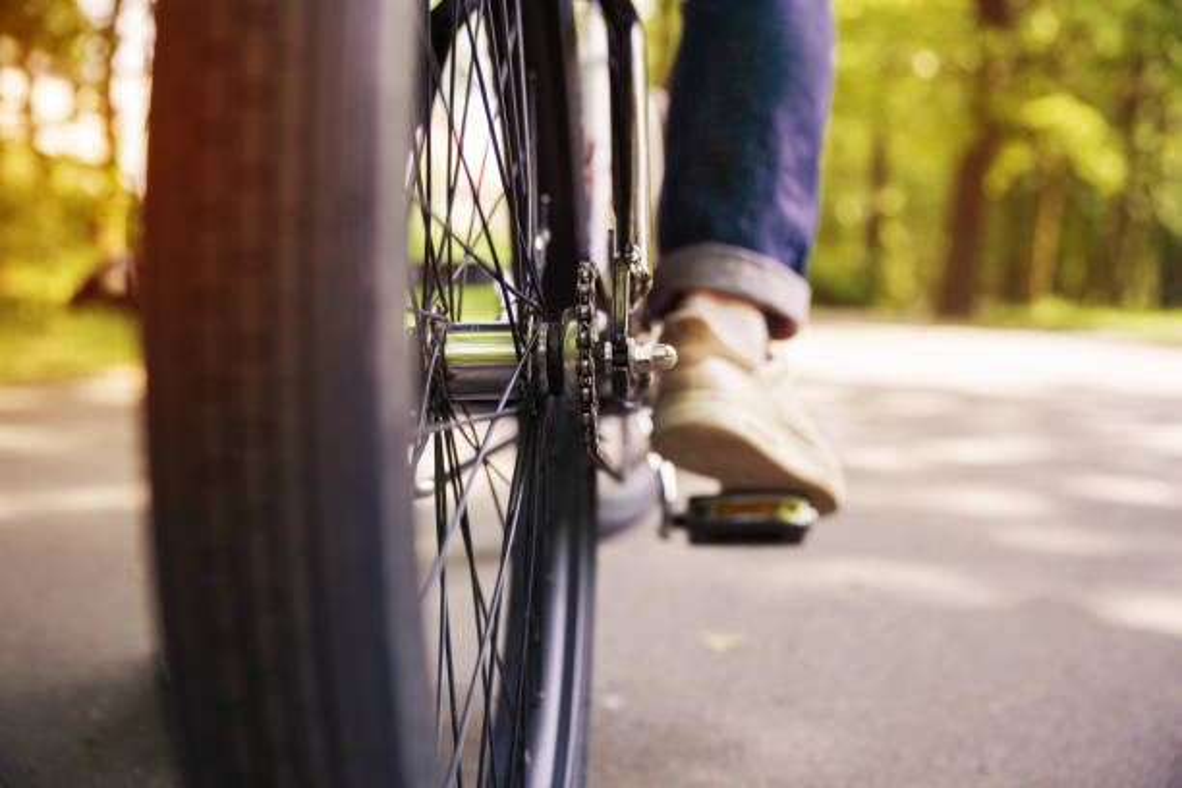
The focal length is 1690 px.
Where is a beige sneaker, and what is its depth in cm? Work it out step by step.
Location: (738, 418)
Edges: (661, 340), (837, 506)
Size in pixels = √((837 - 661)² + (506 - 340)²) = 242 px
Actual size ≈ 16.4 cm
Depth = focal length · actual size / size in pixels = 1690 · 16.4 / 242 = 114.5 cm
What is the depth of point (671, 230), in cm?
120.1
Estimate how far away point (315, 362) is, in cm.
69.2
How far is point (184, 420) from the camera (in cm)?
70.2
